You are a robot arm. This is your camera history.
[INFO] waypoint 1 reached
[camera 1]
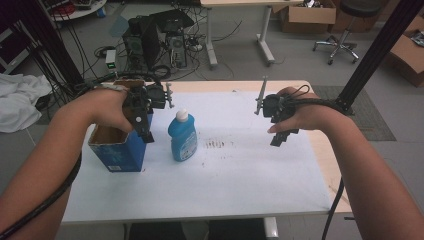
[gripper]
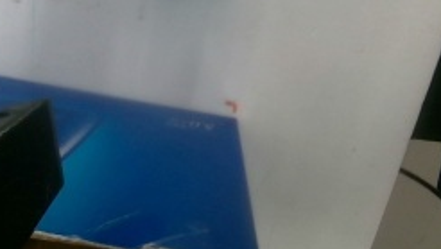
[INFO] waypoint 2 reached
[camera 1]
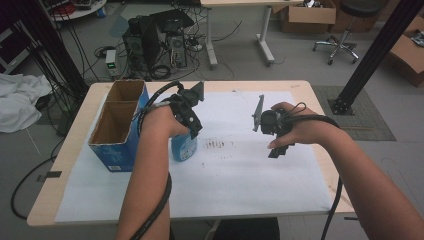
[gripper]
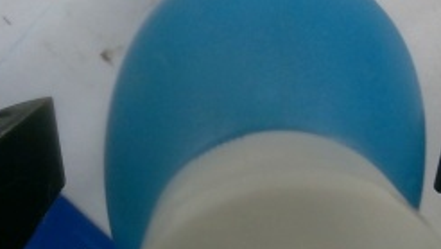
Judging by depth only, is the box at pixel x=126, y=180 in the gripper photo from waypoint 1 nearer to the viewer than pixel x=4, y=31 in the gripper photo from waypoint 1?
yep

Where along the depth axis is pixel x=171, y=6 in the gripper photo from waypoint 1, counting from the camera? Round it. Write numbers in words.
twenty-seven centimetres

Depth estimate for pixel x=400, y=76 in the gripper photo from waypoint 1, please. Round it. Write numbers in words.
twenty-nine centimetres

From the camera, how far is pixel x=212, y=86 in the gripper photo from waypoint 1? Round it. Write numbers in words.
twenty-nine centimetres

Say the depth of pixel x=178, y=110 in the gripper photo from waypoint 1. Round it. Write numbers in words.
twenty-nine centimetres

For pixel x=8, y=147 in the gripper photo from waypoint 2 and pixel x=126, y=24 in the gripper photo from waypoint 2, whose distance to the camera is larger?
pixel x=126, y=24 in the gripper photo from waypoint 2

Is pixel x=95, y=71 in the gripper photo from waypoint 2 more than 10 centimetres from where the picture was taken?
yep

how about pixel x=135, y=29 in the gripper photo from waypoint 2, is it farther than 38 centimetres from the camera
nope

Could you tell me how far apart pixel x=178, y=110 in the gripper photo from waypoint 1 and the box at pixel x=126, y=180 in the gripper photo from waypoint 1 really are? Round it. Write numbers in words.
eleven centimetres

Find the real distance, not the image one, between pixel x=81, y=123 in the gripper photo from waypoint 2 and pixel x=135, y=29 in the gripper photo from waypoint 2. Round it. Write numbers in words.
six centimetres

